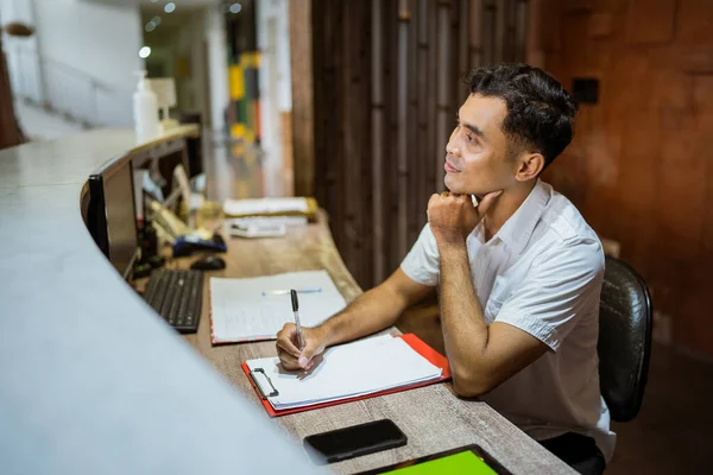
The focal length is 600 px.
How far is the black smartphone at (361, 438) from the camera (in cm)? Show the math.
Edges: (309, 452), (402, 431)
Real size across the line of sight: about 14.6 cm
Apparent size = sqrt((402 - 309)^2 + (452 - 431)^2) = 95 px
Distance = focal length * real size / apparent size = 600 * 14.6 / 95 = 92.2 cm
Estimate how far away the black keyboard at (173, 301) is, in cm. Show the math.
Edges: (182, 269), (182, 334)
Real size across the line of sight: about 18.1 cm
Apparent size = 334 - 269 = 65 px
Distance = focal length * real size / apparent size = 600 * 18.1 / 65 = 167.1 cm
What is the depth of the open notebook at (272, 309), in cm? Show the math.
Edges: (210, 312), (346, 303)
Real size across the line of sight: about 37.7 cm
Apparent size = sqrt((346 - 210)^2 + (312 - 303)^2) = 136 px
Distance = focal length * real size / apparent size = 600 * 37.7 / 136 = 166.3 cm
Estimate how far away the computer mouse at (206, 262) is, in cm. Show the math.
Edges: (190, 265), (226, 263)
Real size across the line of sight: about 12.1 cm
Apparent size = sqrt((226 - 190)^2 + (265 - 263)^2) = 36 px
Distance = focal length * real size / apparent size = 600 * 12.1 / 36 = 201.7 cm
